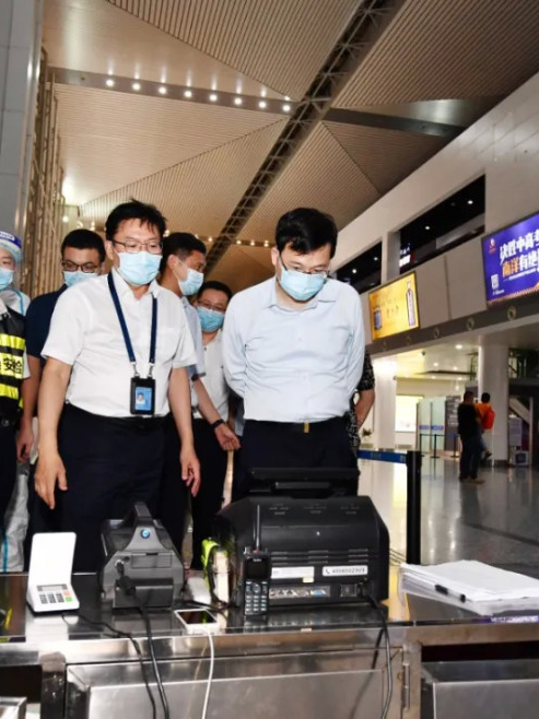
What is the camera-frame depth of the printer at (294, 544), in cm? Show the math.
Edge pixels: (214, 541), (388, 539)
Physical size across the line of sight ~ 30.4 cm
Size in the image = sqrt((388 - 214)**2 + (541 - 539)**2) = 174 px
Focal length ~ 720 px
Distance from the camera = focal length * physical size / size in the image = 720 * 30.4 / 174 = 125.8 cm
